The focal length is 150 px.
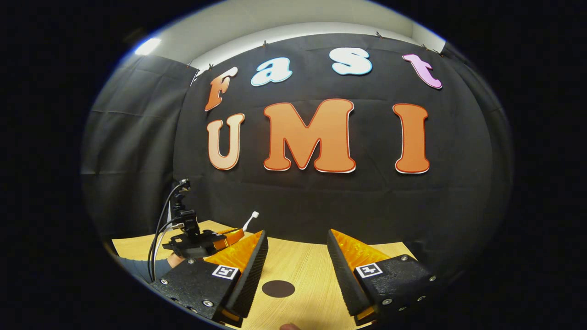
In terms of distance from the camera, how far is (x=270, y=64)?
0.561 meters

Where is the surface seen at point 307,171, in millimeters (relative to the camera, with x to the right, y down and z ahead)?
(41, 6, 519)

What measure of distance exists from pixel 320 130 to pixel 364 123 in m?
0.156

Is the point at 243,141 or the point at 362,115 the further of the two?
the point at 243,141

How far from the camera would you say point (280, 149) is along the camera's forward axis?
54.4 cm

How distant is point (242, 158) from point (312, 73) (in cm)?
51.8

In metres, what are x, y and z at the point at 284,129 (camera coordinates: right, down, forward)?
(-0.043, -0.170, 0.533)

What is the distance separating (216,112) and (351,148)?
72.1cm

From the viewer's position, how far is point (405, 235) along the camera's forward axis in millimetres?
409

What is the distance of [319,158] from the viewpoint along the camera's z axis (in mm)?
497

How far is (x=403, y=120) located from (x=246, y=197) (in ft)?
2.360

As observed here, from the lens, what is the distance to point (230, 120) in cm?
63.0

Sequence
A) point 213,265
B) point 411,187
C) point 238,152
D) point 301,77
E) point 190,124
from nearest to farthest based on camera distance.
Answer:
1. point 213,265
2. point 411,187
3. point 301,77
4. point 238,152
5. point 190,124

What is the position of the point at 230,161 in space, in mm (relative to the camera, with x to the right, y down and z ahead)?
(-302, -43, 639)

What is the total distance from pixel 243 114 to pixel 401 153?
0.668 metres

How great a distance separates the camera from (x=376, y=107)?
1.337ft

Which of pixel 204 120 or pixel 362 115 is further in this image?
pixel 204 120

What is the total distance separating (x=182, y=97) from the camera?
67.9cm

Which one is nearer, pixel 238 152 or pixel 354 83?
pixel 354 83

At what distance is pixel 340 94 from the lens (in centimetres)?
45.2

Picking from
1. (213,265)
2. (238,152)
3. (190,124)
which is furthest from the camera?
(190,124)

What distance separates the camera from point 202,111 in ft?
2.328

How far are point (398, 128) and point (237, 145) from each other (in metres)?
0.651
